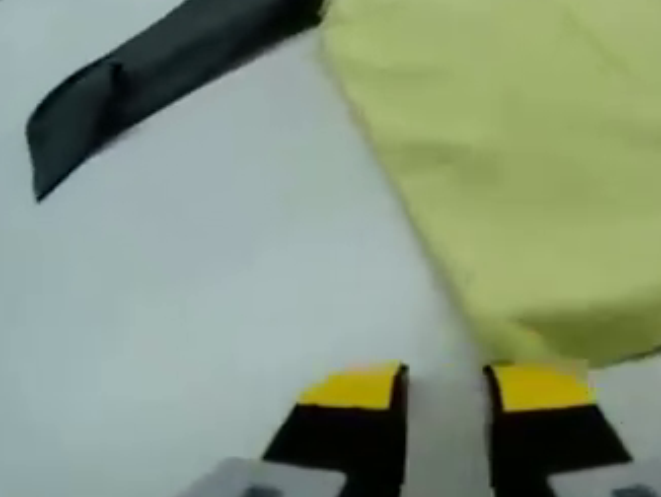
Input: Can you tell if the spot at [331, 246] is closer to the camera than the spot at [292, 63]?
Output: yes
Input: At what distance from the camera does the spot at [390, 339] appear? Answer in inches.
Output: 5.6 in
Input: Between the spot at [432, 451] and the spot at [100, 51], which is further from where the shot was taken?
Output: the spot at [100, 51]
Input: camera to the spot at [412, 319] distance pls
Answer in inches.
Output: 5.6 in
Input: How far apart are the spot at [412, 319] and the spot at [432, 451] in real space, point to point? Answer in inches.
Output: 1.8 in
